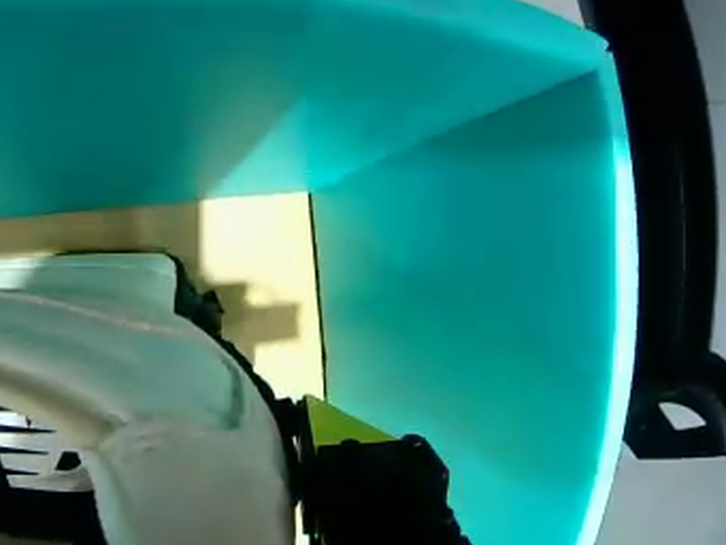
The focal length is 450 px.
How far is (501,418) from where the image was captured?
0.109 m

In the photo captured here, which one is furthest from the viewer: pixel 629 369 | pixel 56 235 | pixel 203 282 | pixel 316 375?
pixel 316 375

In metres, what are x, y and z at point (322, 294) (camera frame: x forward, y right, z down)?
(0.188, -0.017, 0.009)

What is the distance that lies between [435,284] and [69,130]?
0.326 ft

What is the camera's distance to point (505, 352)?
0.106 meters

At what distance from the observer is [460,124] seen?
107 millimetres

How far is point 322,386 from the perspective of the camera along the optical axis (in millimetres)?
200

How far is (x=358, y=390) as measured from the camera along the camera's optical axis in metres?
0.172

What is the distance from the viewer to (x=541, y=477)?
0.318 ft

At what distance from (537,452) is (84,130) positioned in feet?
0.393

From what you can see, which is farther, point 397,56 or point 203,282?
point 203,282

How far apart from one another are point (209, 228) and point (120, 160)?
7.5cm

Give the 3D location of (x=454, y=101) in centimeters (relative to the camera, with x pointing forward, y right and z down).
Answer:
(8.6, 2.0, -3.4)

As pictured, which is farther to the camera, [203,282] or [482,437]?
[203,282]

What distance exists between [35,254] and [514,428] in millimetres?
166

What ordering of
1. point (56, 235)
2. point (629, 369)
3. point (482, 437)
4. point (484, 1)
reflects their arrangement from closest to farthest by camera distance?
point (484, 1) → point (629, 369) → point (482, 437) → point (56, 235)

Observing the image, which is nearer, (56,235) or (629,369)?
(629,369)

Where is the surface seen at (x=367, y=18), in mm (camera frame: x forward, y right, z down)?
(48, 1, -30)

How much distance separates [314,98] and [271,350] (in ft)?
0.425

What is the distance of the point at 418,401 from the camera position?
14.0 cm

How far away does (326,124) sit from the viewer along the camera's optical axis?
0.304 feet

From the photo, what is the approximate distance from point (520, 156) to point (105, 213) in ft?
0.456

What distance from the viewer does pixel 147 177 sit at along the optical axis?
11.2 centimetres
